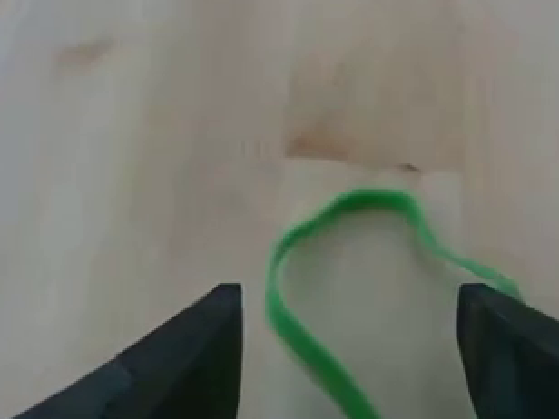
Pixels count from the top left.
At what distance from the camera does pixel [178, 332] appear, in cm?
approximately 8.4 cm
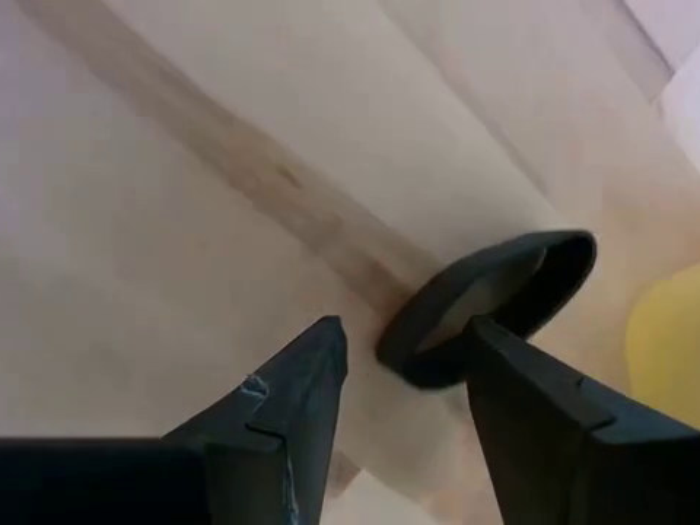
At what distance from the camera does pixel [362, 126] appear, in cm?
approximately 11.9 cm
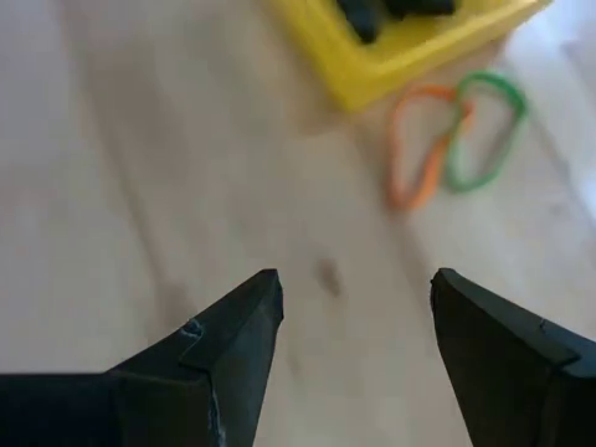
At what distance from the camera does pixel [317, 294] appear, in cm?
approximately 18.2 cm
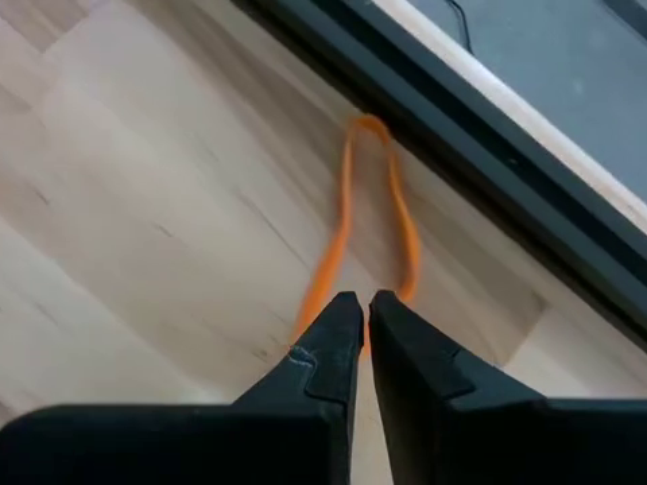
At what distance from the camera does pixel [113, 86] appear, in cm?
approximately 13.7 cm
